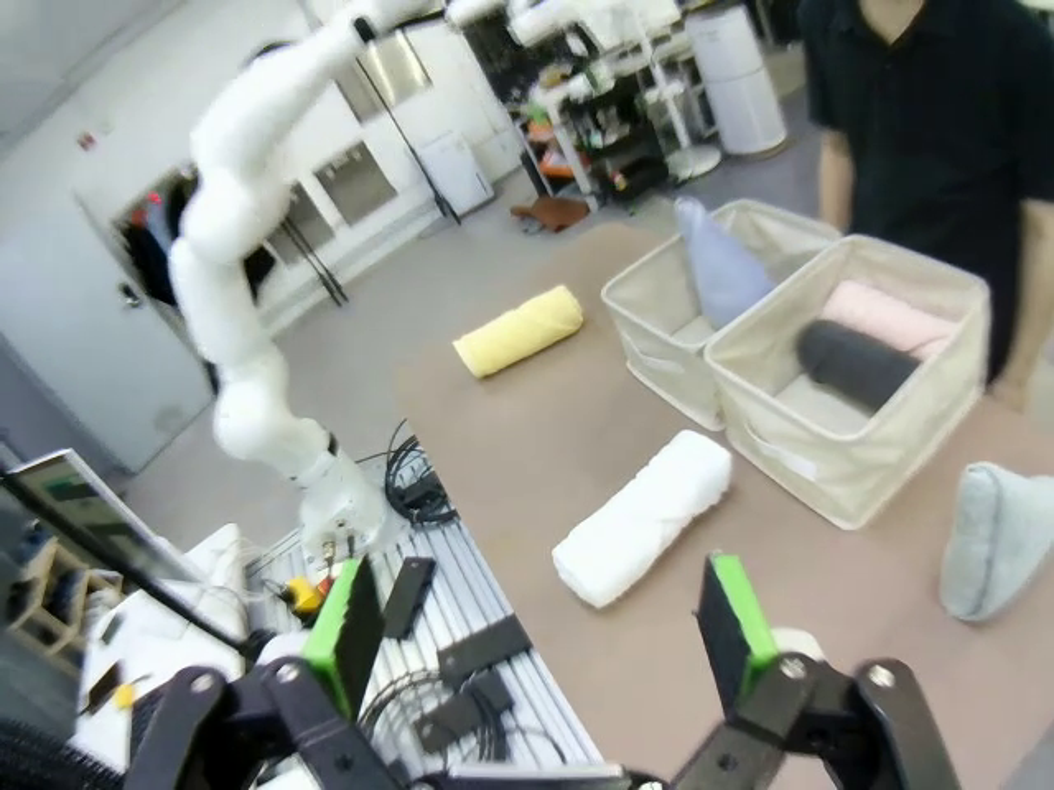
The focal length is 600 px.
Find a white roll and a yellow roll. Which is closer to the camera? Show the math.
White roll: at (610, 552), depth ~ 59.5 cm
Yellow roll: at (547, 320), depth ~ 97.1 cm
Depths: 59.5 < 97.1
Closer: white roll
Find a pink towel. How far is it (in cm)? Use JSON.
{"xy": [862, 308], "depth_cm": 65.9}
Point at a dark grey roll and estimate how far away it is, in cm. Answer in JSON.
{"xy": [840, 357], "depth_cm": 64.2}
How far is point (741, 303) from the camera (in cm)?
77.5
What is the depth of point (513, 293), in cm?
122.2
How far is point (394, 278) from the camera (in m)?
3.849
